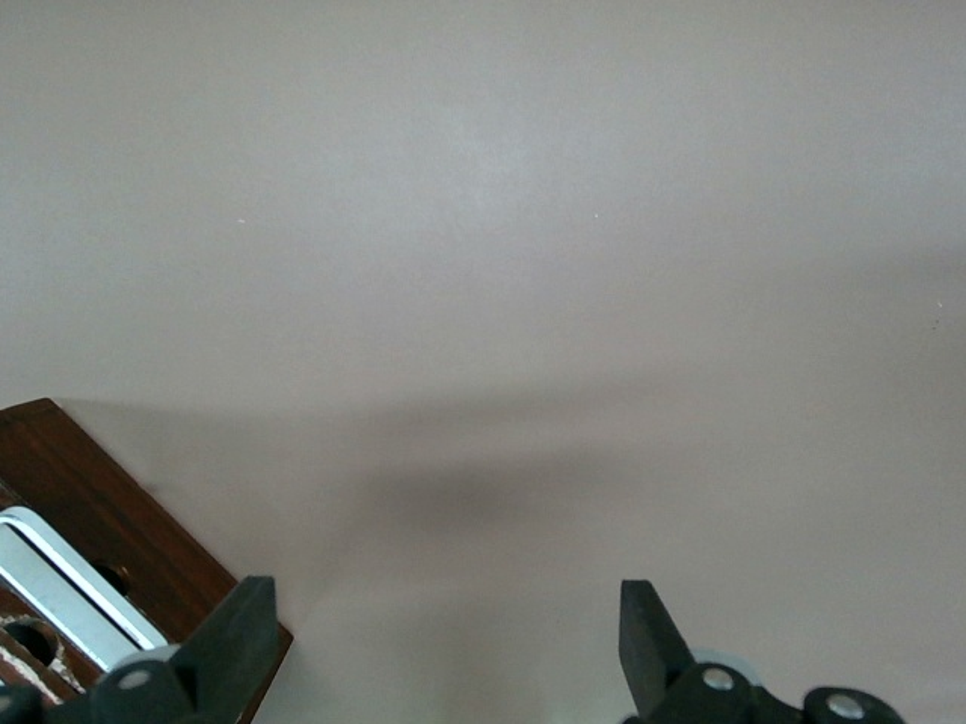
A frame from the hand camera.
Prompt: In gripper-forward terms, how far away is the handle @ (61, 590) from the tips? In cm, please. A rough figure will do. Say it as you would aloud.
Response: Twenty-six centimetres

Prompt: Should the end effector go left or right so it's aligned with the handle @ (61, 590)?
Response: Left

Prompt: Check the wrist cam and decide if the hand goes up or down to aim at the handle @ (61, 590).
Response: Down

